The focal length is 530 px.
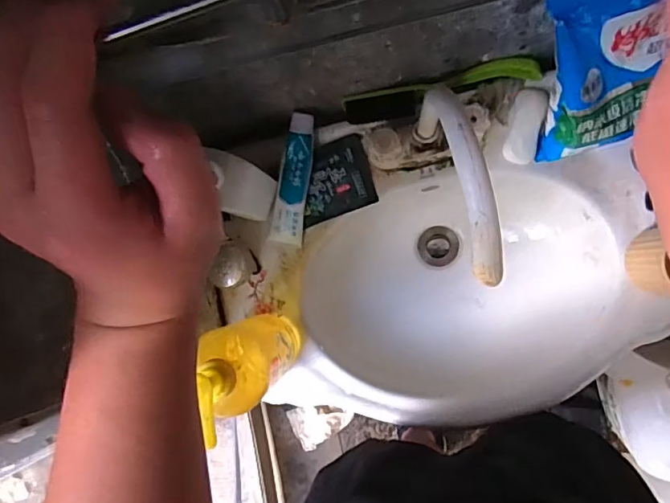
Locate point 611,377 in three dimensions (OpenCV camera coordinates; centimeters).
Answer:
(57.8, 26.3, 111.5)

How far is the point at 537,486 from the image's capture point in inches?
18.84

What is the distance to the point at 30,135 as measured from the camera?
0.185 meters

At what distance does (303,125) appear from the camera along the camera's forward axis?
65.5 cm

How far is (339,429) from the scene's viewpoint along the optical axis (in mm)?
1350

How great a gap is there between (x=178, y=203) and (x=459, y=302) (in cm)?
60.8

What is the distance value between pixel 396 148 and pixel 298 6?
41.5 centimetres

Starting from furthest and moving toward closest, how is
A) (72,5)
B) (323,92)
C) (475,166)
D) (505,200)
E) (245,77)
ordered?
(505,200), (323,92), (245,77), (475,166), (72,5)

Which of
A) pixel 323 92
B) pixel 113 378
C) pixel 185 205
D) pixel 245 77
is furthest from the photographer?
pixel 323 92

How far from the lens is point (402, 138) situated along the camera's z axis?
632mm

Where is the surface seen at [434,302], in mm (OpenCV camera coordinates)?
(145, 74, 778)

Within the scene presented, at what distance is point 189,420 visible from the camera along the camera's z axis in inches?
10.99

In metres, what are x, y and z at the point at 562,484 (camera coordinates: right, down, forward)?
(0.207, 0.212, 0.485)

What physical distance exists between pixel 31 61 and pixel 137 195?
0.191ft

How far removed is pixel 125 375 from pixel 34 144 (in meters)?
0.123

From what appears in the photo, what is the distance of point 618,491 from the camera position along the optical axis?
514mm

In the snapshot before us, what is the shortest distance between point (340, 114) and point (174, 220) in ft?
1.591

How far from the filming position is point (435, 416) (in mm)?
661

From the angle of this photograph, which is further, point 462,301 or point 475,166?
point 462,301

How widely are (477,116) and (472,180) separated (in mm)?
215

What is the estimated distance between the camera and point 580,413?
1255 mm

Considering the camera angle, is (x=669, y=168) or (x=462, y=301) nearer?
(x=669, y=168)
